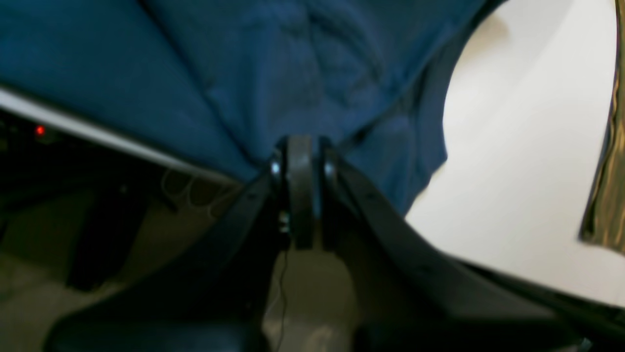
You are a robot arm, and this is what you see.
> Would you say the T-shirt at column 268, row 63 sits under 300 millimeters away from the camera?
yes
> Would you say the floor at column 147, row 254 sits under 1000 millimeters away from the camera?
yes
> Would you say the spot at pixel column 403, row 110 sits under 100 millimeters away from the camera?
no
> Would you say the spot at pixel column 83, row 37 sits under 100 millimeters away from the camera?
no
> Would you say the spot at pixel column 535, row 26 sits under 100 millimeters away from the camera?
no
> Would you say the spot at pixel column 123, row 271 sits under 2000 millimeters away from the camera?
yes
